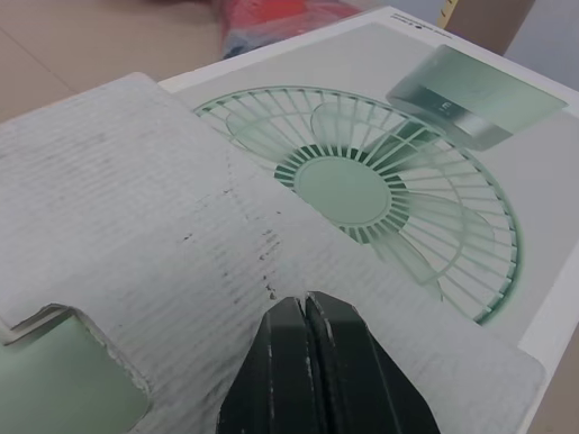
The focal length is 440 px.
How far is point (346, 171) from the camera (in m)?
0.143
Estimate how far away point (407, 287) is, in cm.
11.8
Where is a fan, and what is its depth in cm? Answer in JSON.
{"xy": [413, 197], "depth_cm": 14.0}
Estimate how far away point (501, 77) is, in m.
0.203
